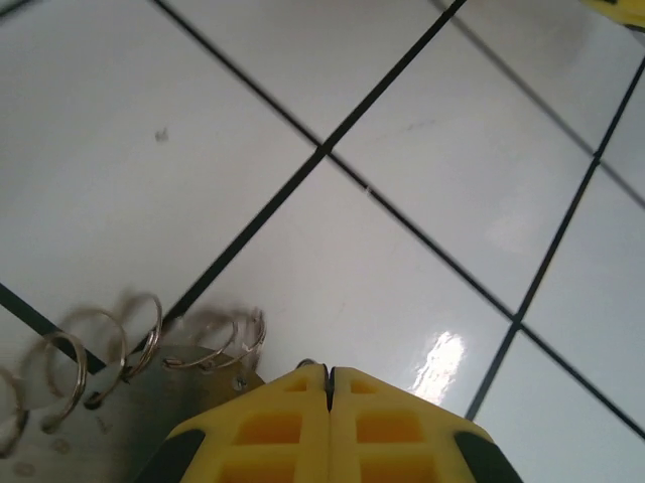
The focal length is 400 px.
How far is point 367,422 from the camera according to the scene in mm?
72

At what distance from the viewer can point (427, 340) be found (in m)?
0.141

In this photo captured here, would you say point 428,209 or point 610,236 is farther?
point 610,236

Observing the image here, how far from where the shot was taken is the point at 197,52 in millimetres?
138

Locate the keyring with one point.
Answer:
(123, 350)

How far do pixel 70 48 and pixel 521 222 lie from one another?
17.7cm

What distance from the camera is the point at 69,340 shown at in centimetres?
10.7

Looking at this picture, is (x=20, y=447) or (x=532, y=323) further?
(x=532, y=323)

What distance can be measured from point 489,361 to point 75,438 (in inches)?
5.25

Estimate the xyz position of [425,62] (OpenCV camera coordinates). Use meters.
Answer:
(0.045, -0.078, 0.171)

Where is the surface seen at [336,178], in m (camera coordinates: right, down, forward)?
(0.006, -0.024, 0.144)

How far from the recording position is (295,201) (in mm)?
137

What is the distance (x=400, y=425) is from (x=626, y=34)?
26.5cm

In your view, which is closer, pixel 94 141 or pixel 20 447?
pixel 20 447

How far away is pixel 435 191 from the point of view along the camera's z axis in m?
0.157

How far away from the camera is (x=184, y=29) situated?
13.9 cm

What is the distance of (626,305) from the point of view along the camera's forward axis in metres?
0.175
